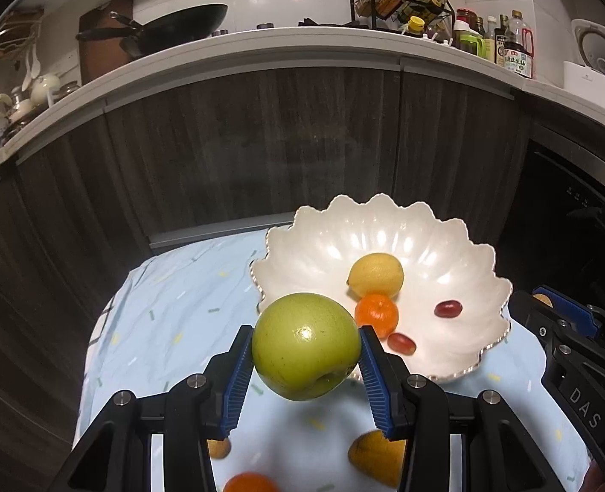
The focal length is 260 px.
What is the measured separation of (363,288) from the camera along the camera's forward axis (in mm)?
272

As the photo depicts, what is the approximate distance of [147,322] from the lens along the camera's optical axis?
28.5 cm

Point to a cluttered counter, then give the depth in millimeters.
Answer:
[241,45], 334 millimeters

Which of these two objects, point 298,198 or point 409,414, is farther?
point 298,198

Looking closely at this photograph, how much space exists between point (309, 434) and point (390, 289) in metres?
0.166

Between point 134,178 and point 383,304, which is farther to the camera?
point 134,178

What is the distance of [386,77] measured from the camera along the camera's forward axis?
1.365ft

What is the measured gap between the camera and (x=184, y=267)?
0.369m

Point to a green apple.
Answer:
[306,346]

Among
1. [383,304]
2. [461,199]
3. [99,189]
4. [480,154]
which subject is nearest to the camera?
[383,304]

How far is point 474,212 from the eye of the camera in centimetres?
63.7

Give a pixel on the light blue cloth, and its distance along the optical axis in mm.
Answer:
[173,299], 318 mm

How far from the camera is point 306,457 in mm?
168

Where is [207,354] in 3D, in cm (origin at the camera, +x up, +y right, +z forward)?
(-11.6, -10.3, 25.3)

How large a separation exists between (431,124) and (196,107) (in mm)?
479

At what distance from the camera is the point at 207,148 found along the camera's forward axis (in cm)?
46.0

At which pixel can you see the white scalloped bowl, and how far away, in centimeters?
[450,247], 31.4 centimeters

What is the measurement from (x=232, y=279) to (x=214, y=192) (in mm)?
249

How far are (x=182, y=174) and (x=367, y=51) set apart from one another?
1.420 feet

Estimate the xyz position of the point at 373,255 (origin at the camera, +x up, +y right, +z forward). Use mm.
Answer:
(-10, 77, 280)

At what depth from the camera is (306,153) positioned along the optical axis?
19.60 inches

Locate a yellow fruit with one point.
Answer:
(379, 455)
